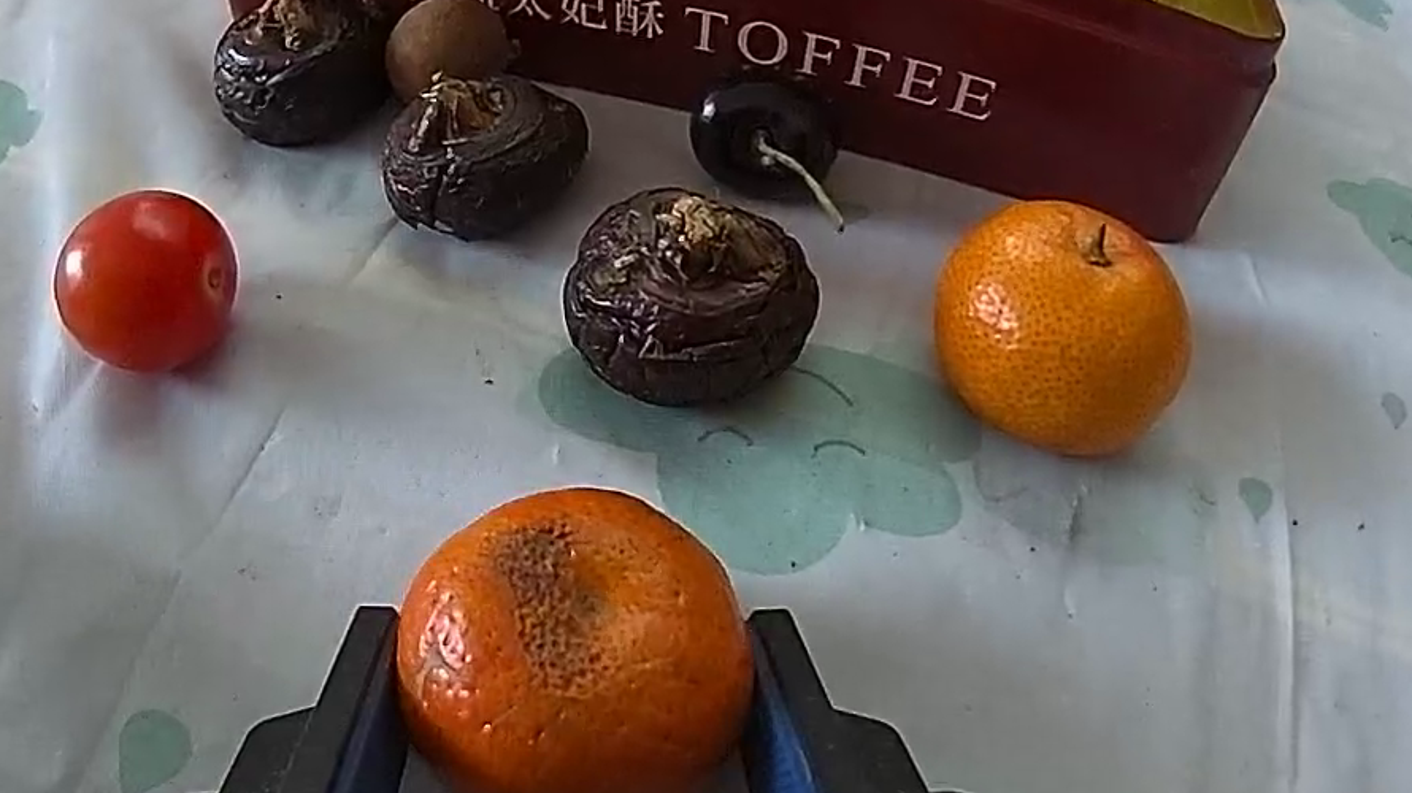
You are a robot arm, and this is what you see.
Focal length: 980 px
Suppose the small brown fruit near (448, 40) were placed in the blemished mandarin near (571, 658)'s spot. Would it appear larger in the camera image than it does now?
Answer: yes
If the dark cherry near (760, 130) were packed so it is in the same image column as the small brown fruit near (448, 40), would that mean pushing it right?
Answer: no
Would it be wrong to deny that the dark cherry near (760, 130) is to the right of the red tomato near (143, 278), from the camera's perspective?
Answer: yes
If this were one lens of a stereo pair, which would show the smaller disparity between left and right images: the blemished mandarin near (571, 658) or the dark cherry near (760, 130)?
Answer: the dark cherry
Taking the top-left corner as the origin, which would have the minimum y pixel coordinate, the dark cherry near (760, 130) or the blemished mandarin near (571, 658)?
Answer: the dark cherry
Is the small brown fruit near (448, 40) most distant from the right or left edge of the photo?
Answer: right
